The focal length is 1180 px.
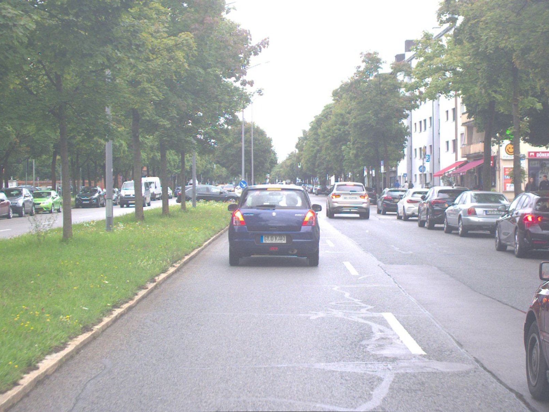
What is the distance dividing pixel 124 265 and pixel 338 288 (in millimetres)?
3289

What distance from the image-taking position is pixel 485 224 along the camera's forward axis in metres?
35.1

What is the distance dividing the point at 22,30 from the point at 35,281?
10.6 feet

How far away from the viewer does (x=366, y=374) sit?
30.7ft

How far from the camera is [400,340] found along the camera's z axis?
1153cm

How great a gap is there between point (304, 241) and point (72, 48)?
5.84m

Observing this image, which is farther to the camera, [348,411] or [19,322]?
[19,322]

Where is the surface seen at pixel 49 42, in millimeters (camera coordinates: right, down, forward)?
(-3042, -2195, 15893)

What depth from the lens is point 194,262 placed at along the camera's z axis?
2129 cm

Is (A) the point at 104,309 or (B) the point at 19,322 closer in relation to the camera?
(B) the point at 19,322

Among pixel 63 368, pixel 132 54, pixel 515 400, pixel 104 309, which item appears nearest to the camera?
pixel 515 400

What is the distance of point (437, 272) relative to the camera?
20.1 metres

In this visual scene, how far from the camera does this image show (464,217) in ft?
121

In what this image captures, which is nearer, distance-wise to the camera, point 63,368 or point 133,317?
point 63,368

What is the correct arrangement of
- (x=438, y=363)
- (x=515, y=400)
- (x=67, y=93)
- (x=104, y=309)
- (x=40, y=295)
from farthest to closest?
(x=67, y=93) > (x=40, y=295) > (x=104, y=309) > (x=438, y=363) > (x=515, y=400)

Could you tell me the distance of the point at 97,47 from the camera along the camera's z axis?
16.1m

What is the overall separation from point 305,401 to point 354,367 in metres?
1.72

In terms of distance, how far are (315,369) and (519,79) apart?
3316 cm

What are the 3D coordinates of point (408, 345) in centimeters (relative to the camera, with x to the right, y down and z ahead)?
(127, 131, 1112)

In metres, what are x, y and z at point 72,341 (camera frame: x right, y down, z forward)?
(-1.75, 1.16, 10.19)

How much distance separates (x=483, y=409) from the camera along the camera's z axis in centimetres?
798

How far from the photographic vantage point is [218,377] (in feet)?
30.1

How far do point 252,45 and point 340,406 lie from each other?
27168 mm
